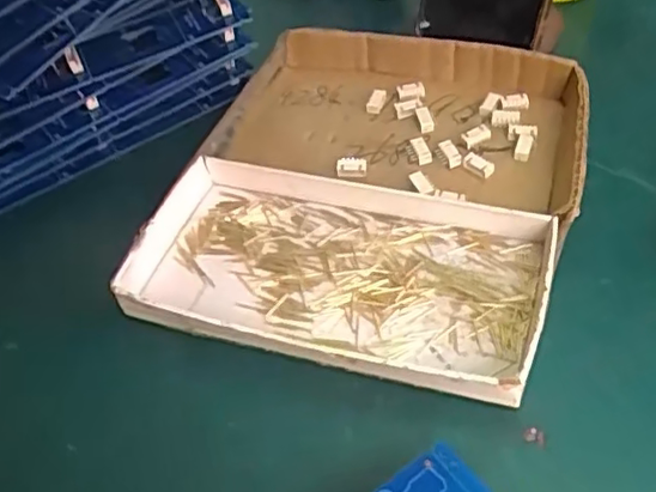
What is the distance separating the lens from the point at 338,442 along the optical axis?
11.86 inches

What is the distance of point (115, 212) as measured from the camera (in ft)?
1.421

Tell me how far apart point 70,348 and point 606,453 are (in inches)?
9.61

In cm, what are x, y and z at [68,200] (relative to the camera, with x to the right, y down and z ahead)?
(-15.1, -2.7, 43.3)

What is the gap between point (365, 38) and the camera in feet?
1.471

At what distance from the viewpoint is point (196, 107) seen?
46.5 centimetres

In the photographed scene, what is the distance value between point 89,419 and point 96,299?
7.4cm

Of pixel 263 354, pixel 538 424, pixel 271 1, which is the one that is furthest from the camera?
pixel 271 1

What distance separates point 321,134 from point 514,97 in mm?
114

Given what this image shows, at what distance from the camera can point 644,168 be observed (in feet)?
1.232

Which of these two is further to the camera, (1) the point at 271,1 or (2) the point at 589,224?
(1) the point at 271,1

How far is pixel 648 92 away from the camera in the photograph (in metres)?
0.404

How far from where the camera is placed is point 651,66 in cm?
42.1

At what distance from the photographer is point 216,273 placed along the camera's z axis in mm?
365

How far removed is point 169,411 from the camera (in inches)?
12.90

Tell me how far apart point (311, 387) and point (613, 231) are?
6.55 inches

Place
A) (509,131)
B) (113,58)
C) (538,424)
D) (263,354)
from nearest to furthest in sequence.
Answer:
(538,424) → (263,354) → (509,131) → (113,58)

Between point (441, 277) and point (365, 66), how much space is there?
175mm

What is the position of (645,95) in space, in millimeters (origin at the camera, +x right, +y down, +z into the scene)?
(185, -88, 404)

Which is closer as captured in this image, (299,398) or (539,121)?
(299,398)

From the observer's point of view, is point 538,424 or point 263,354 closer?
point 538,424

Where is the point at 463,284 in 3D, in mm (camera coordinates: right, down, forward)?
(65, 18, 341)

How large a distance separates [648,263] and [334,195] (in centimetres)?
16.0
